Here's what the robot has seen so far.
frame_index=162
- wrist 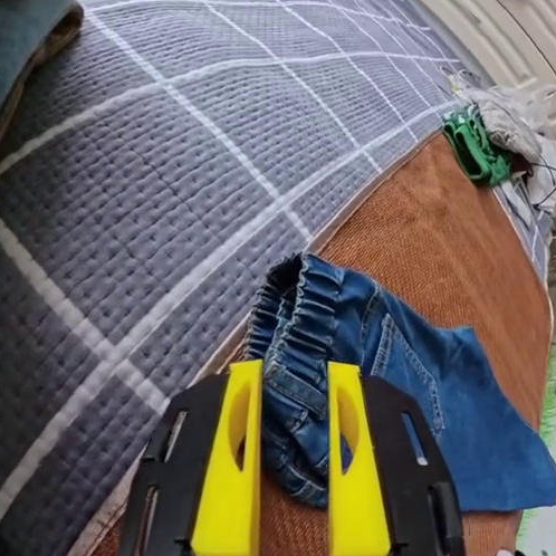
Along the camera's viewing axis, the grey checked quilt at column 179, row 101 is 38 cm out.
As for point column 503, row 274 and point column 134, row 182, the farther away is point column 503, row 274.
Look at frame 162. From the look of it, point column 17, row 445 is 17 cm from the camera.
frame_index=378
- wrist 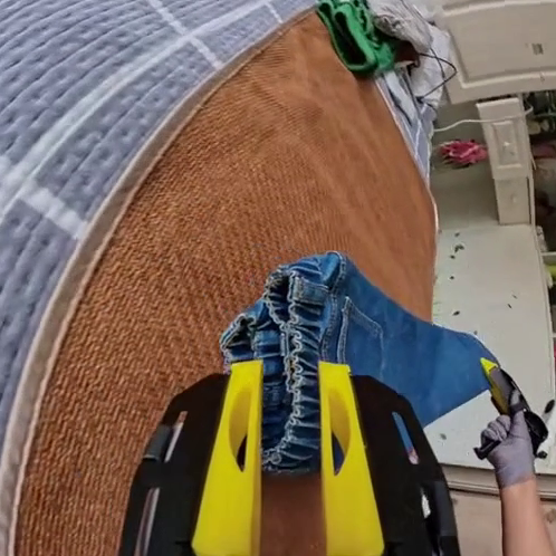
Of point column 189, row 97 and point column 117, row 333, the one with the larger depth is point column 189, row 97.
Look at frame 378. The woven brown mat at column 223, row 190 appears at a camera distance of 32 cm.
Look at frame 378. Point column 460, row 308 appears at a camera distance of 219 cm.
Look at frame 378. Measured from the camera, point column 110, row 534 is 15 cm away.
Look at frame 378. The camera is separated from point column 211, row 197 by 30 cm.
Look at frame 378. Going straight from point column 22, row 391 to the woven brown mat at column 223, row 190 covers 25 cm.
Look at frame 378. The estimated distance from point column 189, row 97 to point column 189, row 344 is 24 cm.
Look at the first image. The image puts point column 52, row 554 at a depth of 14 cm.
